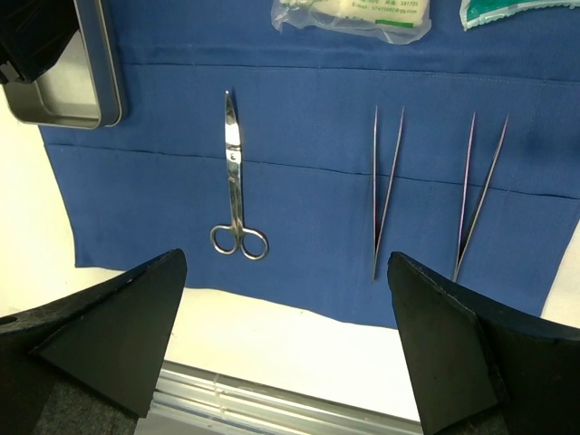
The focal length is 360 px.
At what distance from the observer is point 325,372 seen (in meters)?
0.344

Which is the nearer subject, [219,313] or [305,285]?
[305,285]

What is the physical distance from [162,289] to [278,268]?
181 mm

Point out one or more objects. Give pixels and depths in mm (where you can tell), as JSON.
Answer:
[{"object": "blue cloth wrap", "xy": [308, 199], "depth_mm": 266}, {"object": "whitish packet", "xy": [353, 14], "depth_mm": 192}, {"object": "green packet", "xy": [517, 9]}]

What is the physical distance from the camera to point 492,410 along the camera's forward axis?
70mm

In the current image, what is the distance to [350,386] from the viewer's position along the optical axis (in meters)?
0.343

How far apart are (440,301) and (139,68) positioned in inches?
10.31

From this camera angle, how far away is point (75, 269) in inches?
15.22

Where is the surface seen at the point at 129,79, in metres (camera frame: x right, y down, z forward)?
(-0.126, -0.103, 0.266)

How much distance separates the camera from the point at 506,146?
0.212 metres

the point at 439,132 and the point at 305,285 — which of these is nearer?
the point at 439,132

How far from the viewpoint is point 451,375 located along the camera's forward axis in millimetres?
87

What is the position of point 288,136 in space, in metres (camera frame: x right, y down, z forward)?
(-0.006, -0.056, 0.249)

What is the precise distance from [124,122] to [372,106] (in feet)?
0.641

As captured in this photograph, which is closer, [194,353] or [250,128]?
[250,128]

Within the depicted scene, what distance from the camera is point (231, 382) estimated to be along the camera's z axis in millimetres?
395

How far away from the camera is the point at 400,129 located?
0.735ft

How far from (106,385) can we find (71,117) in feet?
0.915
